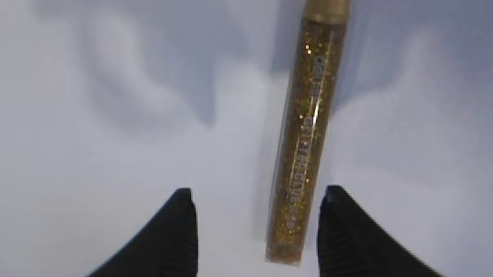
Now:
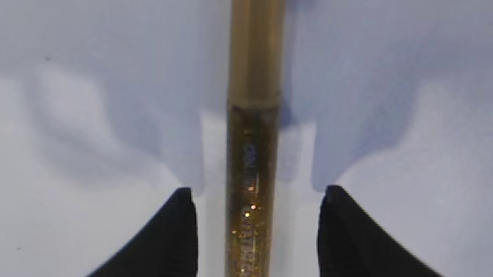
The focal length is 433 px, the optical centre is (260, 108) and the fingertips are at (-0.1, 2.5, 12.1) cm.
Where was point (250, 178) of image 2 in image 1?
[316, 89]
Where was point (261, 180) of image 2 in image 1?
[324, 92]
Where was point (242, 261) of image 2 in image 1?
[297, 170]
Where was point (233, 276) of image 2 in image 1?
[285, 186]
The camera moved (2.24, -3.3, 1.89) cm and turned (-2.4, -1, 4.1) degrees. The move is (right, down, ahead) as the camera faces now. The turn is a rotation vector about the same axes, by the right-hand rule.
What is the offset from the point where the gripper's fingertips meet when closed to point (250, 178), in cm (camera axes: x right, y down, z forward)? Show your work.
In image 1: (316, 89)
Lens distortion: small
With the camera's turn undone = (316, 89) rotated by (2.4, 1, -4.1) degrees = (322, 66)
Disparity in y = 66 − 178 = -112 px
Pixels from centre = 66 − 108 = -42 px
Depth = (focal length × move down − pixels from centre × move ahead) ÷ disparity = (433 × (-3.3) − (-42) × 1.89) ÷ (-112) = (-1428.9 − (-79.38)) ÷ (-112) = -1349.52 ÷ (-112) = 12.0 cm
Right of the camera = (x − centre x) × depth ÷ focal length = (250 − 260) × 12.0 ÷ 433 = -0.3 cm
Down from the camera = (y − centre y) × depth ÷ focal length = (178 − 108) × 12.0 ÷ 433 = 1.9 cm
Offset = (right, down, depth) − fingertips = (-0.3, 1.9, 12.0) − (-0.1, 2.5, 12.1) = (-0.2, -0.6, -0.1) cm
Would closing now pinch that exact spot? yes
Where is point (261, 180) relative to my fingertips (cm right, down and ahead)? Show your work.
In image 1: (324, 92)
Lens distortion: small
With the camera's turn undone = (324, 92) rotated by (2.4, 1, -4.1) degrees = (330, 69)
Disparity in y = 69 − 180 = -111 px
Pixels from centre = 69 − 108 = -39 px
Depth = (focal length × move down − pixels from centre × move ahead) ÷ disparity = (433 × (-3.3) − (-39) × 1.89) ÷ (-111) = (-1428.9 − (-73.71)) ÷ (-111) = -1355.19 ÷ (-111) = 12.2 cm
Right of the camera = (x − centre x) × depth ÷ focal length = (261 − 260) × 12.2 ÷ 433 = 0.0 cm
Down from the camera = (y − centre y) × depth ÷ focal length = (180 − 108) × 12.2 ÷ 433 = 2.0 cm
Offset = (right, down, depth) − fingertips = (0.0, 2.0, 12.2) − (-0.1, 2.5, 12.1) = (0.1, -0.5, 0.1) cm
Would closing now pinch that exact spot? yes
